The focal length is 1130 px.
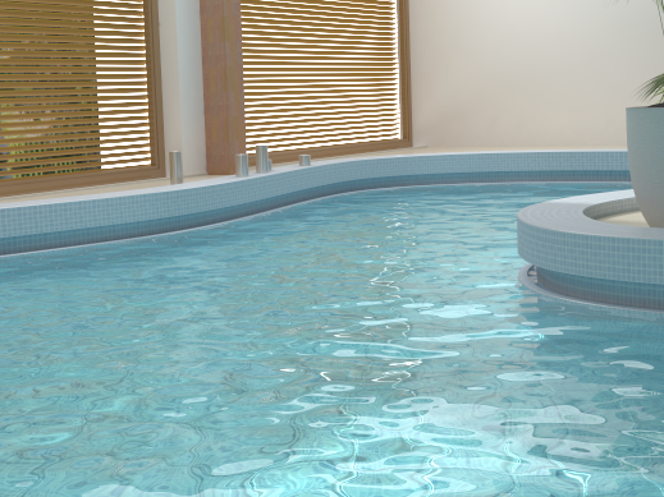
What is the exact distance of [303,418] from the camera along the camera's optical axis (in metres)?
3.63

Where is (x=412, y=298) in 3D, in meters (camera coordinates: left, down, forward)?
(-0.40, 0.25, 5.67)

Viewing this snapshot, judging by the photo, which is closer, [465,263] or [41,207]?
[465,263]

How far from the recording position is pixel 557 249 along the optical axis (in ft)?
18.0

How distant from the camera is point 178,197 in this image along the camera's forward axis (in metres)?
8.76

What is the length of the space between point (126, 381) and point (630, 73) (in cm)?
1122

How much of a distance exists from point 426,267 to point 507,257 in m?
0.60

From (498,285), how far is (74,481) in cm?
329

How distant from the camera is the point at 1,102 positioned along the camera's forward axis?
32.2 ft

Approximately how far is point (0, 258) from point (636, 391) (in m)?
5.00

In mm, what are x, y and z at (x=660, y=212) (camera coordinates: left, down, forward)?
(-1606, -178, 5600)

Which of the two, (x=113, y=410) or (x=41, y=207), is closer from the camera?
(x=113, y=410)

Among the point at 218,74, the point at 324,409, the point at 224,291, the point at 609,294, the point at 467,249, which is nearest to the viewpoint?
the point at 324,409

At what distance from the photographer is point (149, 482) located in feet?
10.1

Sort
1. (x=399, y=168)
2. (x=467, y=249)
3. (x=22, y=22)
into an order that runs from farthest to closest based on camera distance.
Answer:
(x=399, y=168) → (x=22, y=22) → (x=467, y=249)

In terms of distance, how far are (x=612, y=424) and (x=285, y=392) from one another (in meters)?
1.11

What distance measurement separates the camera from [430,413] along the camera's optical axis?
12.0ft

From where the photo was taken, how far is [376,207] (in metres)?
10.2

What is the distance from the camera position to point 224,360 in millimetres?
4447

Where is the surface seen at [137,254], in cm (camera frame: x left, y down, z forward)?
(131, 4, 759)

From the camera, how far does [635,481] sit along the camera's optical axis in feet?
9.77

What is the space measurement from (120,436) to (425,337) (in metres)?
1.64
